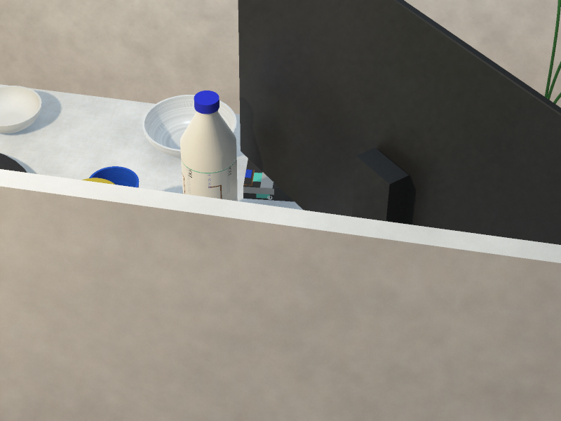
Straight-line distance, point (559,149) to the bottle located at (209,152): 0.5 m.
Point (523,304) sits 0.9 m from the camera.
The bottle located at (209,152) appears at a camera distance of 1.4 m.
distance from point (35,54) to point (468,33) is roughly 0.8 m
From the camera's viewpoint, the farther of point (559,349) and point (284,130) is point (284,130).
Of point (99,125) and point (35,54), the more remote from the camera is point (35,54).
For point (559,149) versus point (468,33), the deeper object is point (468,33).
